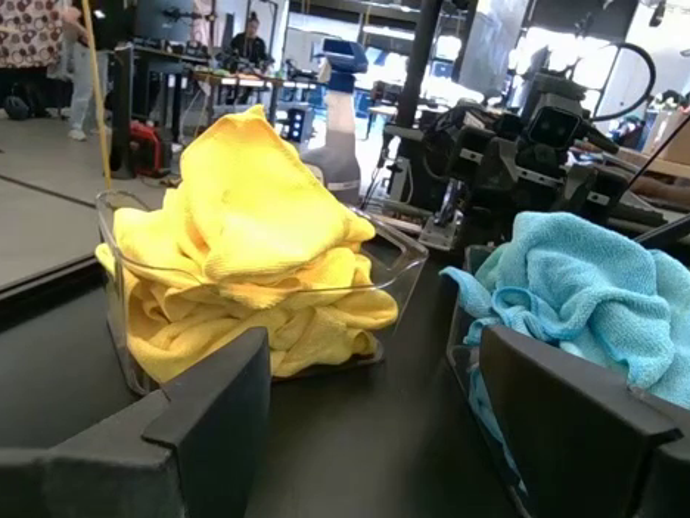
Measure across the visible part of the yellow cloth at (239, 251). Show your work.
Physical size ≈ 19.0 cm
Edge pixels: (204, 133), (277, 376)
Size in pixels = √((277 - 204)² + (376 - 133)²) = 254 px
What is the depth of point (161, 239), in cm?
33.0
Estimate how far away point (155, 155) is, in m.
3.90
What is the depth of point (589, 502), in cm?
6.9
